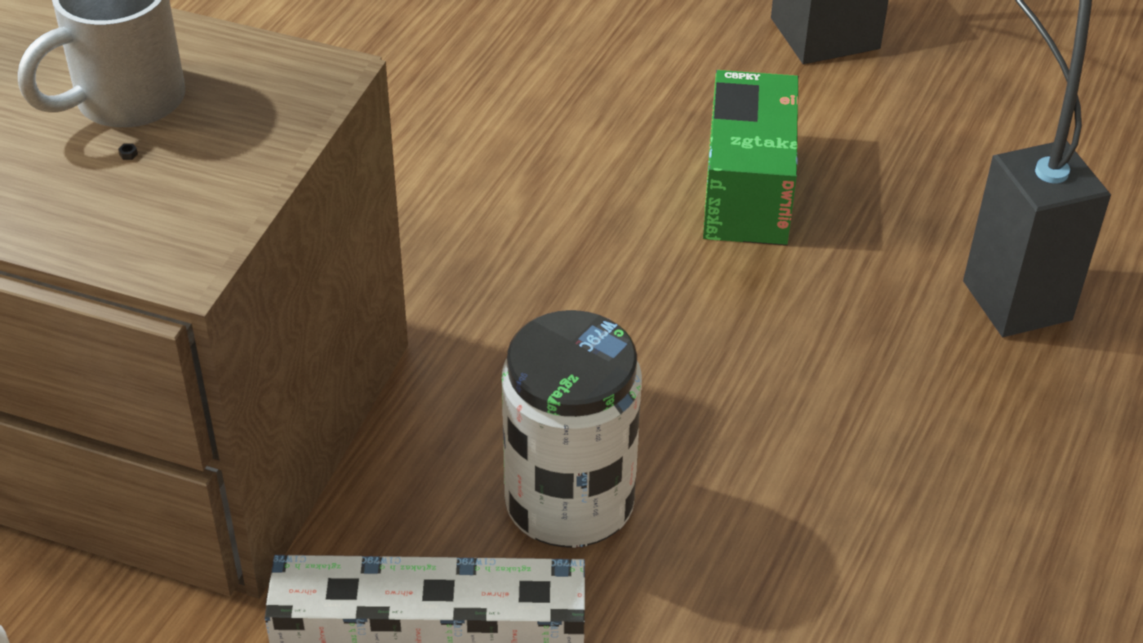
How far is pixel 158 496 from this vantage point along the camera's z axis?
107.0cm

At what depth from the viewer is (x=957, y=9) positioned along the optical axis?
1599mm

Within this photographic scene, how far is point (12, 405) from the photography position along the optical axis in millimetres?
1056

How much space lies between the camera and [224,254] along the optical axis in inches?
38.81

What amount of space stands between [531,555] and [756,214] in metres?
0.348

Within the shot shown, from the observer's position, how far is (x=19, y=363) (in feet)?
3.357

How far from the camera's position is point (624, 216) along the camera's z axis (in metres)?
1.397

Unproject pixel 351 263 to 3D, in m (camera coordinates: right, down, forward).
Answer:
(-0.143, -0.038, 1.142)

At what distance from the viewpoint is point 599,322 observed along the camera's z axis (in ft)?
3.645

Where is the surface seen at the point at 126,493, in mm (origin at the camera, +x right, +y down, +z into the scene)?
(-273, 105, 1081)

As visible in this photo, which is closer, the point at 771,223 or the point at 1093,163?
the point at 771,223

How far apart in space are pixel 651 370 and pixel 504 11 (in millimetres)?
456

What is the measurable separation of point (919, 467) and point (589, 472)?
0.256 m

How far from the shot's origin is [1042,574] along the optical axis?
115.7cm

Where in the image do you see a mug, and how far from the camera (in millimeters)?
[111, 61], 1027 millimeters

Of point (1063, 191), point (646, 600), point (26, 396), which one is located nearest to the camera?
point (26, 396)

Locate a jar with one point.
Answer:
[571, 427]

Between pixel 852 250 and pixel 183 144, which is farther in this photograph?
pixel 852 250

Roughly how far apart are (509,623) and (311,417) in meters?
0.189
